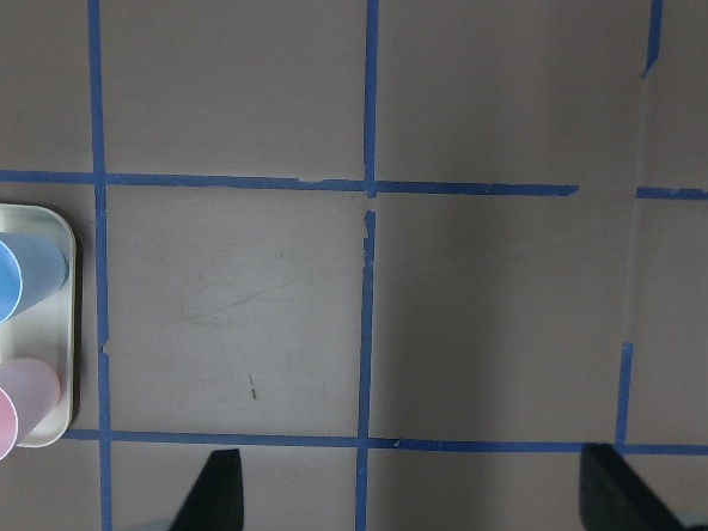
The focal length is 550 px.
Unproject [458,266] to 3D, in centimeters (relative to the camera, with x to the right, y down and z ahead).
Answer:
(9.4, 0.1, 49.7)

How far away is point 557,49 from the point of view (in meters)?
0.471

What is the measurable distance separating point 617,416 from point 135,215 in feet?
1.565

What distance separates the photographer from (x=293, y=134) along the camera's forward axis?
48.4cm

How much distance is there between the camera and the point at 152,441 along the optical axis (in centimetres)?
52.4

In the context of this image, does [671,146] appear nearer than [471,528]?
Yes

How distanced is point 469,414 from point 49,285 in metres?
0.384

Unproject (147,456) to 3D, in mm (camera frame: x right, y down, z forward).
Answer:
(-194, 179, 526)

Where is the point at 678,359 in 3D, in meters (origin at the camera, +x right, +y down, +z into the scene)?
(0.299, 0.086, 0.505)

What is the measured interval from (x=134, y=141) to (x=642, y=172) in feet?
1.468

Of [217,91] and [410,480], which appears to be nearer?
[217,91]

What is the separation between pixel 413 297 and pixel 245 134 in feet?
0.678

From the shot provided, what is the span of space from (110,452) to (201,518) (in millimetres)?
474

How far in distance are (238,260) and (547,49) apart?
32.6cm

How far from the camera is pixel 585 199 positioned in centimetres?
48.7

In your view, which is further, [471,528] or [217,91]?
[471,528]

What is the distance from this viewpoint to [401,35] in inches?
18.57

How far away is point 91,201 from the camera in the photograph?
496 mm

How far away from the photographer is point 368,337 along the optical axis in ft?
1.663

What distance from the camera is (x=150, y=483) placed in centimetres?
53.0

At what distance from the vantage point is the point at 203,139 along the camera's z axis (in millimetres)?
486
